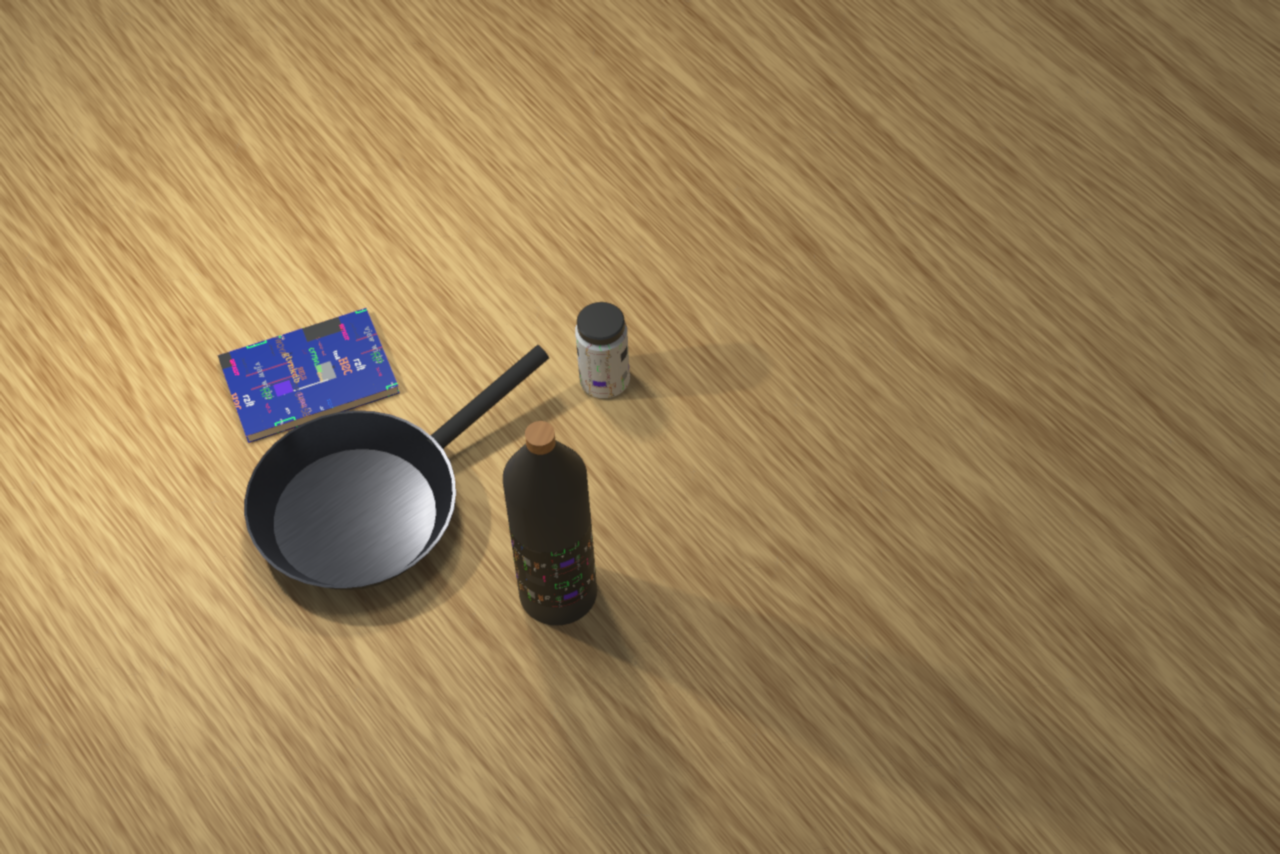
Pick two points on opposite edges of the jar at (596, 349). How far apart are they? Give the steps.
Physical size ~ 5.8 cm
Opposite edges: (577, 351), (627, 348)
Size in the image = sqrt((627 - 577)**2 + (351 - 348)**2) = 50 px
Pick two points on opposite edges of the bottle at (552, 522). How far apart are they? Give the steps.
Physical size ~ 8.6 cm
Opposite edges: (509, 529), (590, 517)
Size in the image = sqrt((590 - 509)**2 + (529 - 517)**2) = 82 px
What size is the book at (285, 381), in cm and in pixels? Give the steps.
Physical size ~ 18.7 cm
Opposite edges: (233, 399), (383, 349)
Size in the image = sqrt((383 - 233)**2 + (399 - 349)**2) = 158 px
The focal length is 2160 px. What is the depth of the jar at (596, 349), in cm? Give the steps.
Distance = focal length * physical size / size in the image = 2160 * 5.8 / 50 = 250.6 cm
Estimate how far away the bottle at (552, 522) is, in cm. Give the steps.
Distance = focal length * physical size / size in the image = 2160 * 8.6 / 82 = 226.5 cm
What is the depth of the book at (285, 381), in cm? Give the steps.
Distance = focal length * physical size / size in the image = 2160 * 18.7 / 158 = 255.6 cm
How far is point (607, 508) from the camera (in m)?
2.485
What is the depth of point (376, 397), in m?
2.578
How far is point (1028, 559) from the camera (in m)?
2.430
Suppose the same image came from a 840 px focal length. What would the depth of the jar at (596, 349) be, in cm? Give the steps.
Distance = focal length * physical size / size in the image = 840 * 5.8 / 50 = 97.4 cm
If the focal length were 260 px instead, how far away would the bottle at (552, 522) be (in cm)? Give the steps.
Distance = focal length * physical size / size in the image = 260 * 8.6 / 82 = 27.3 cm
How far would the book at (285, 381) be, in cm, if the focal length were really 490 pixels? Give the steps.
Distance = focal length * physical size / size in the image = 490 * 18.7 / 158 = 58.0 cm
